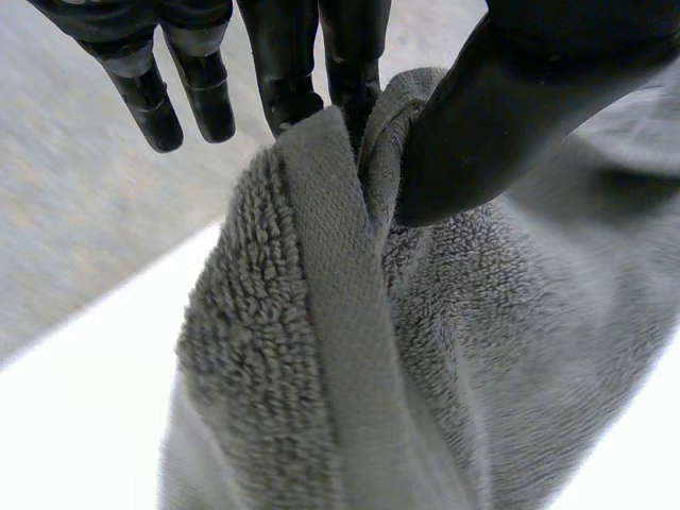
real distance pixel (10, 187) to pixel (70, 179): 7 centimeters.
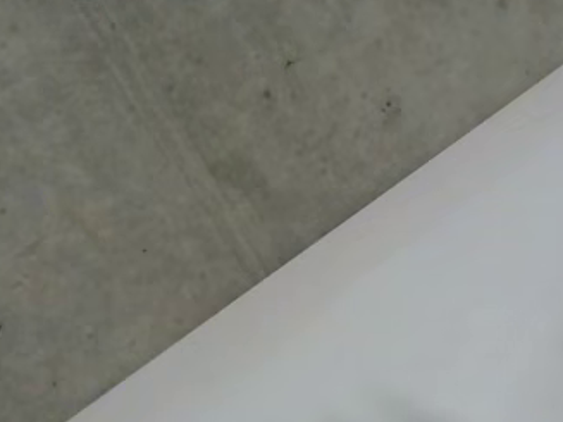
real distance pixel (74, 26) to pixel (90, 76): 5 centimeters.
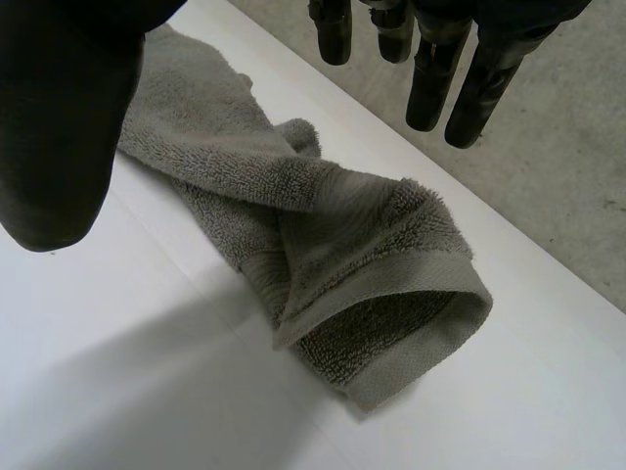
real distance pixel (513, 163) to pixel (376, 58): 29 centimeters.
